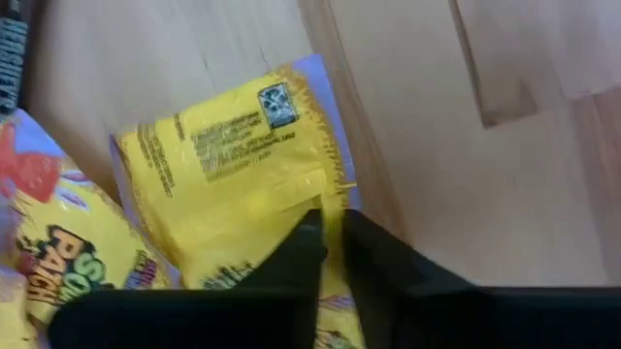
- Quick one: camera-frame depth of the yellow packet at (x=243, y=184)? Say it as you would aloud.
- Nine centimetres
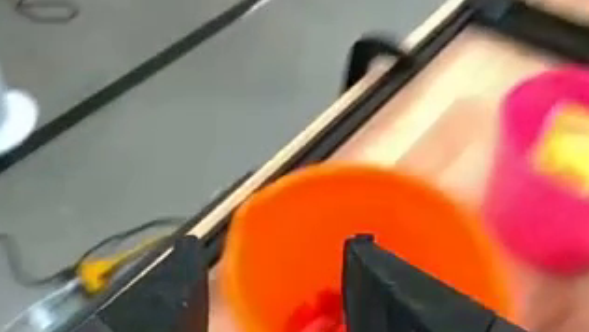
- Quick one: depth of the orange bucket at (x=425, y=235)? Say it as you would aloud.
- Forty-three centimetres
